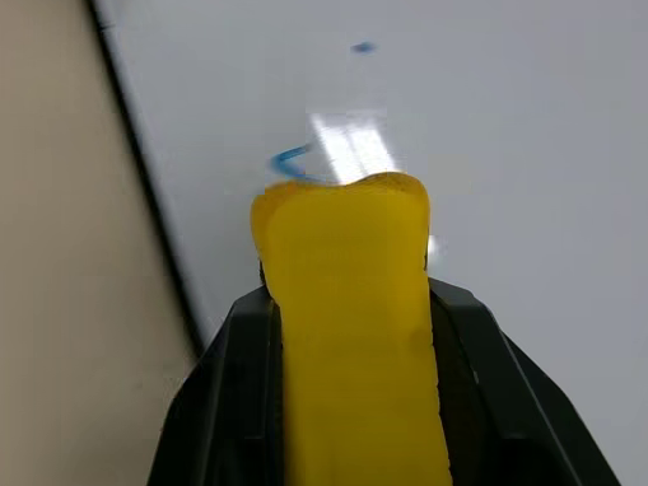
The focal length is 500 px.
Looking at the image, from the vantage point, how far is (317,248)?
0.09 meters

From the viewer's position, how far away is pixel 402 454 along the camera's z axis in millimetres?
73

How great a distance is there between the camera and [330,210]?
0.09 m

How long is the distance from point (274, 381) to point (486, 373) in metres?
0.03

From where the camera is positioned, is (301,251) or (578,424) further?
(301,251)

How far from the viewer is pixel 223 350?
0.07 meters

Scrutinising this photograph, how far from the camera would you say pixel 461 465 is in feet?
0.23

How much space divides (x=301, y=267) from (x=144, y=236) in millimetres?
59

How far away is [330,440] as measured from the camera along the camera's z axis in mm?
74

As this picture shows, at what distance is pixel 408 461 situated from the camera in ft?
0.24

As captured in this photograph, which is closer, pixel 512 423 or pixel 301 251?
pixel 512 423

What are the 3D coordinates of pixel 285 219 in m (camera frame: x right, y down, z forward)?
(-0.007, -0.004, 0.089)

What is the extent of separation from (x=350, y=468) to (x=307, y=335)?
2.1 cm

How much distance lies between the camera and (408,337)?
0.08m

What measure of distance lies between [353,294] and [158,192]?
72 millimetres

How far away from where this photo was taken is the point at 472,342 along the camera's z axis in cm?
7.3

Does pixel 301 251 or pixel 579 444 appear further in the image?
pixel 301 251

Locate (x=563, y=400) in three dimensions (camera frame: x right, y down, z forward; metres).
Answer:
(0.031, 0.020, 0.066)

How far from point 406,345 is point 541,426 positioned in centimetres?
2.3

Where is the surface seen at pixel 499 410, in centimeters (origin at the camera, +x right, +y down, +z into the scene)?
(2.2, 2.1, 6.3)
